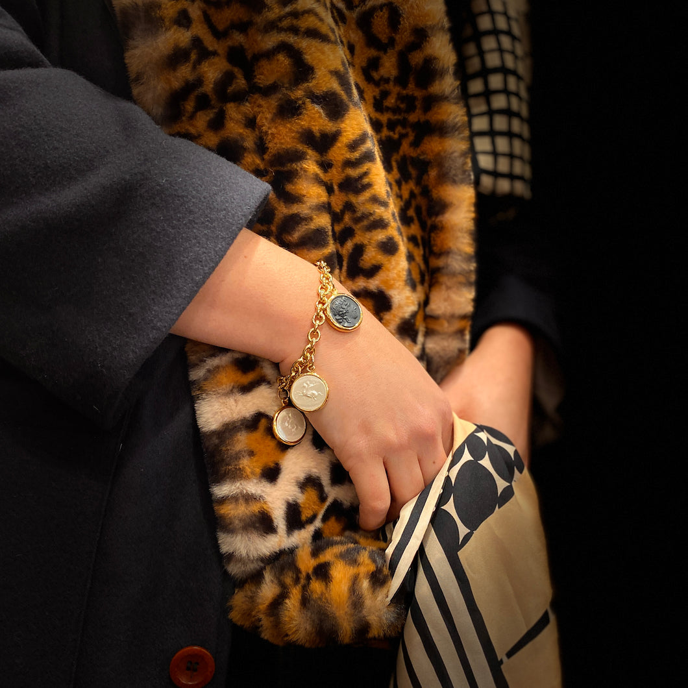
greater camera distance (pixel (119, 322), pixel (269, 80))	pixel (269, 80)
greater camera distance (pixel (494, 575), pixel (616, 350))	pixel (616, 350)
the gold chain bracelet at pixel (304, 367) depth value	35.5 centimeters
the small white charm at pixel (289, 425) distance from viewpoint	36.2 centimeters
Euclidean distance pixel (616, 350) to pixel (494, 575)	17.3 centimeters
